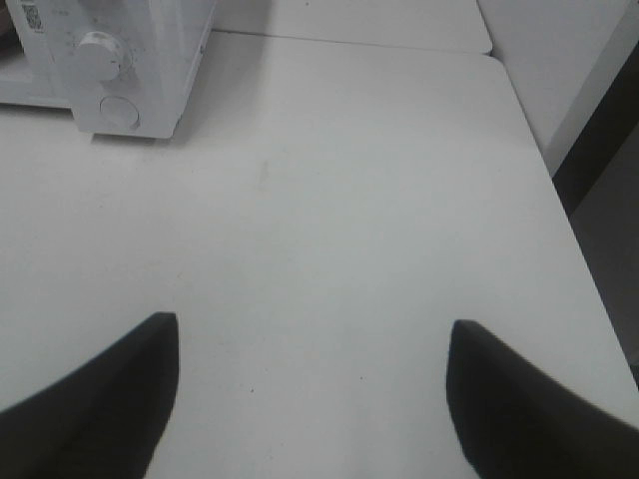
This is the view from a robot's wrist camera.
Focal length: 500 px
**Question:** can u tell if the microwave at 116,62 is left or right of gripper
**Answer:** left

**Question:** Compute the distance along the gripper's forward axis from the finger tips to the microwave at 116,62.
**Answer:** ~34.9 cm

**Question:** Based on the hand-eye camera, up or down to aim at the microwave at 116,62?
**Answer:** up

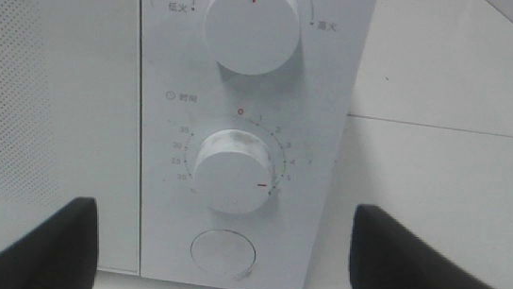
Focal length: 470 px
**Question:** can u tell if the microwave at 151,58 is left or right of gripper
**Answer:** left

**Question:** Compute the distance along the gripper's forward axis from the finger tips to the microwave at 151,58.
**Answer:** ~9.9 cm

**Question:** Based on the hand-eye camera, up or down to aim at the microwave at 151,58?
**Answer:** up

